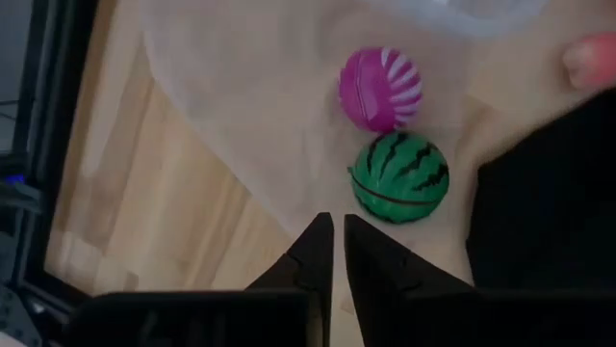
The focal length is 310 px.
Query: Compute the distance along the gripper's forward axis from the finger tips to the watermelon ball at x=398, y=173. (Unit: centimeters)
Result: 8 cm
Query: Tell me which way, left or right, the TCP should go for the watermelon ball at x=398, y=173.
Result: Right
